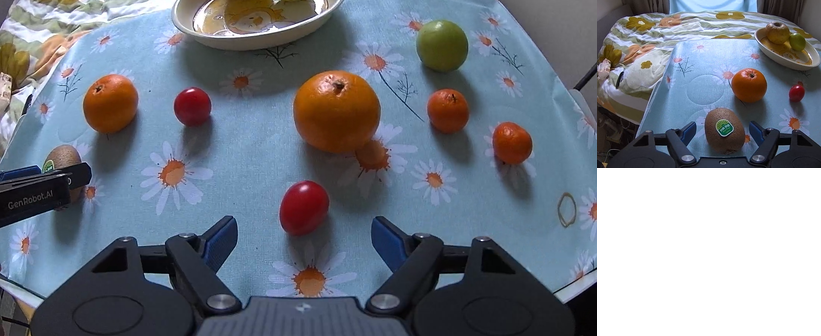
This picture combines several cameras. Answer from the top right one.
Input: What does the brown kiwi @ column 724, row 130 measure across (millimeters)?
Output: 46
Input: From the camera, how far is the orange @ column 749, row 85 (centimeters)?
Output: 17
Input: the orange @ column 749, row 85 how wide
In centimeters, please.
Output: 5
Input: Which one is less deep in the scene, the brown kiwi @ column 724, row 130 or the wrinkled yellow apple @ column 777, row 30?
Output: brown kiwi
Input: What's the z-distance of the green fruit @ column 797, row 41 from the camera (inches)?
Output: 10
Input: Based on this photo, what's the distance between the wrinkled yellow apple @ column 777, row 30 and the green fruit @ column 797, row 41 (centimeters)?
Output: 7
